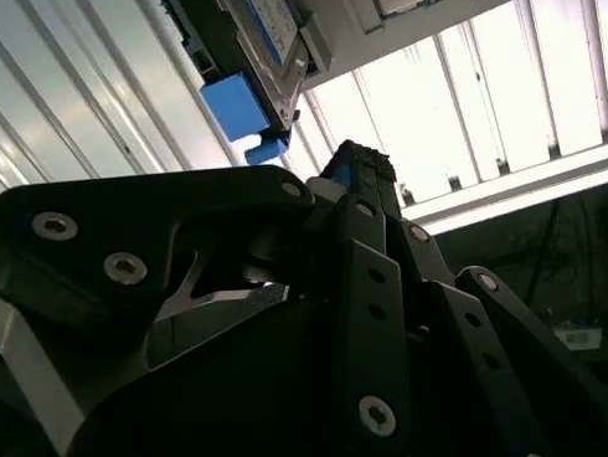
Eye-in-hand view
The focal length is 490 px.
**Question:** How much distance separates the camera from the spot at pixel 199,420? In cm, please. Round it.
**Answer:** 6 cm

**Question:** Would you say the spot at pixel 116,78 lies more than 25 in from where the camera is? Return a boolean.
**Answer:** False

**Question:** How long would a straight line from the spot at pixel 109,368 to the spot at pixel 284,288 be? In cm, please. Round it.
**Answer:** 5 cm

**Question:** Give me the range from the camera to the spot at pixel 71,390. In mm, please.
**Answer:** 67 mm

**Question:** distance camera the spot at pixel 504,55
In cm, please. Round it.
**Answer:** 33 cm

